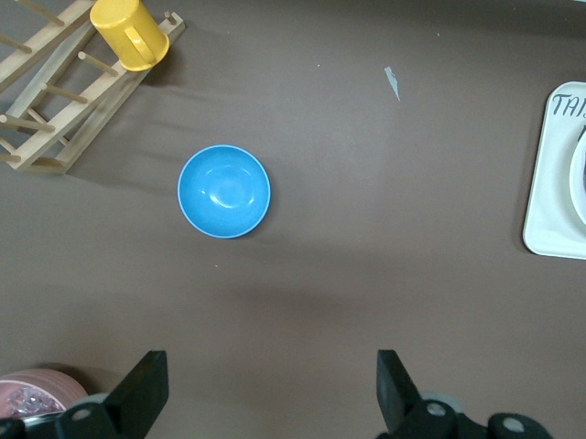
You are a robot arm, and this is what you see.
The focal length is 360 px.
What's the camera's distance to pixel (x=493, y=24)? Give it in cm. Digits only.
52.3
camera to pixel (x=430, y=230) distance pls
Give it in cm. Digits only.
56.0
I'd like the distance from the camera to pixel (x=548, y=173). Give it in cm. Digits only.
54.2
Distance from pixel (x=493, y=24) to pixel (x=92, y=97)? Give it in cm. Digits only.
59.5
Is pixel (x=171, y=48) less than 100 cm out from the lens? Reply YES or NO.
YES
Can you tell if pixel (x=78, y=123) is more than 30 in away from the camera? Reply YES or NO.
NO
